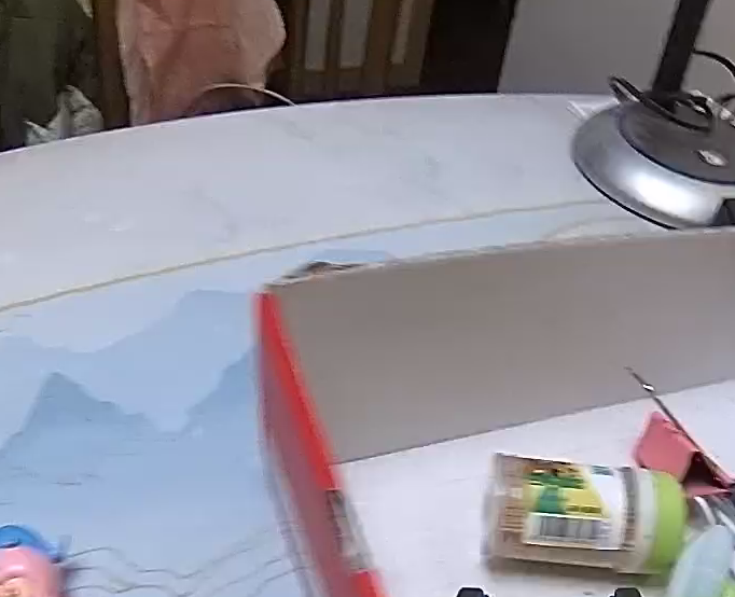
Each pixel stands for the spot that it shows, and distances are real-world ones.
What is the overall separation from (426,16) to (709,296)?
79.91 inches

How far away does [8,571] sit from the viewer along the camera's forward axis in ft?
0.916

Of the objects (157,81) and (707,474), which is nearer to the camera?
(707,474)

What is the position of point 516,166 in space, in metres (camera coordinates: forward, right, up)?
(0.586, 0.107, 0.099)

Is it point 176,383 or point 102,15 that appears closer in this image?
point 176,383

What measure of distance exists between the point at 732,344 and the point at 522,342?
5.31 inches

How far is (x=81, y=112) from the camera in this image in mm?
1147

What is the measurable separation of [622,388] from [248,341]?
19.7 centimetres

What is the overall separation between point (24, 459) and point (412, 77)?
213.2cm

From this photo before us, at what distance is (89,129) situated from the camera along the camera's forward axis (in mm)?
1161

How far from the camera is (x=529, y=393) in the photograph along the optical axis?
1.231 ft

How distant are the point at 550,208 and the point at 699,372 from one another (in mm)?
180

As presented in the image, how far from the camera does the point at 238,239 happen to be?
0.493 metres

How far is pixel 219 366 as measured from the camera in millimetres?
412

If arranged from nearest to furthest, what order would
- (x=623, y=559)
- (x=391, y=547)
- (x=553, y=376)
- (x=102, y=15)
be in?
(x=623, y=559)
(x=391, y=547)
(x=553, y=376)
(x=102, y=15)

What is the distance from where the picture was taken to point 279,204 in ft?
1.722

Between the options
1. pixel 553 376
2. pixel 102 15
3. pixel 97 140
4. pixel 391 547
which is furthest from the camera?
pixel 102 15

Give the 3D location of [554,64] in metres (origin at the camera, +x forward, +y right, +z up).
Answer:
(1.105, 0.253, 0.341)

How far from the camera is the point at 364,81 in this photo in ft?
3.938

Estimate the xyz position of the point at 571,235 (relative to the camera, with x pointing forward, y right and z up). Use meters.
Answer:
(0.526, 0.134, 0.043)

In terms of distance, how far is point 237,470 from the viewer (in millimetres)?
362

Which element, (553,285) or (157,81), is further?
(157,81)

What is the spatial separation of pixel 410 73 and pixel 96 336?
80.12 inches
